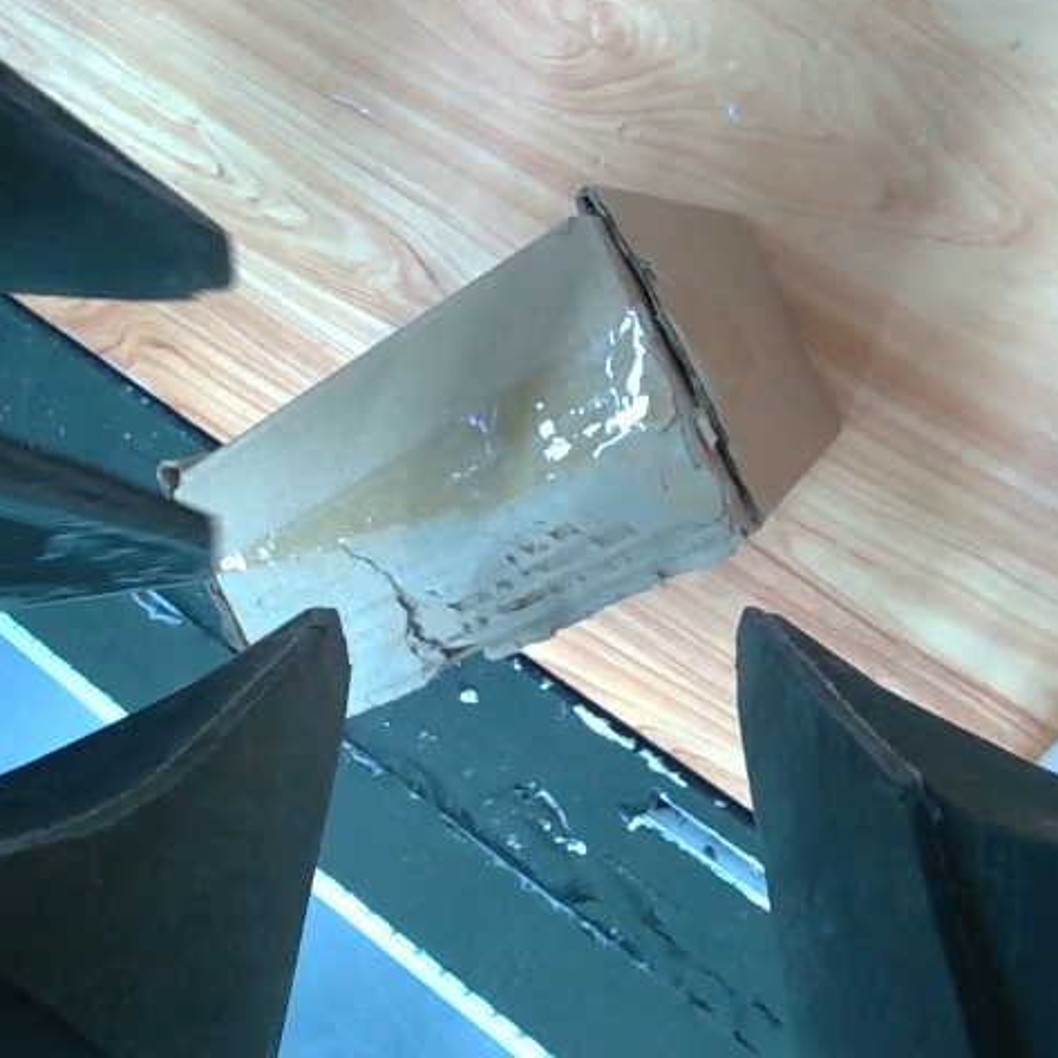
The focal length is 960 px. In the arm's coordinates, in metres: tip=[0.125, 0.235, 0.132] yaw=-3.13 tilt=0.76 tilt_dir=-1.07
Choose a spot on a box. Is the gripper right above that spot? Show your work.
Box: at (546, 452)
Spot straight below the gripper: (546, 600)
Gap right in the picture: about 0.001 m
Gap up in the picture: about 0.025 m
Picture right, in the arm's axes = (cos(yaw), sin(yaw)) = (cos(-3.13), sin(-3.13)) = (-1.000, -0.012)
Picture up, in the arm's axes = (-sin(yaw), cos(yaw)) = (0.012, -1.000)
Move = gap right * picture right + gap up * picture up = 0.001 * (-1.000, -0.012) + 0.025 * (0.012, -1.000) = (-0.001, -0.025) m
New position = tip + move = (0.125, 0.235) + (-0.001, -0.025) = (0.124, 0.210) m
Distance to move = sqrt((-0.001)^2 + (-0.025)^2) = 0.025 m
Lined up (within 0.02 m)? 0.025 >= 0.02, so no
